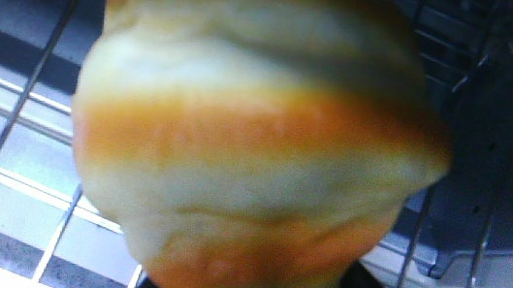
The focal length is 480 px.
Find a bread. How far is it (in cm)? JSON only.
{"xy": [256, 131], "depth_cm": 7.6}
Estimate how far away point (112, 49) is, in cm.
8.6
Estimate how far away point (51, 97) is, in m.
0.163
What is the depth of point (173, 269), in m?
0.083
